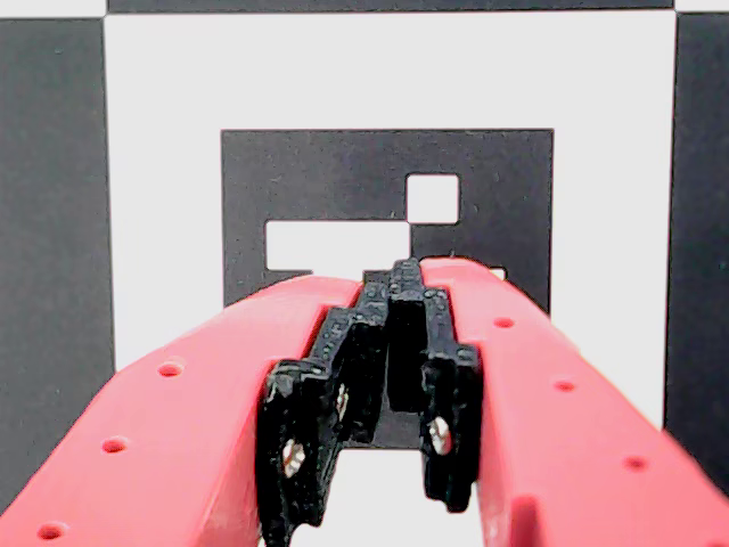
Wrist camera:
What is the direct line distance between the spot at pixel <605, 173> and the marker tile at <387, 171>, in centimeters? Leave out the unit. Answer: 4.4
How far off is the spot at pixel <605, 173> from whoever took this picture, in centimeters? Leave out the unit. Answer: 15.0
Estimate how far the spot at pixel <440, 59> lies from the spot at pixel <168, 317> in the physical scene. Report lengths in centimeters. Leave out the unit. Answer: 7.8
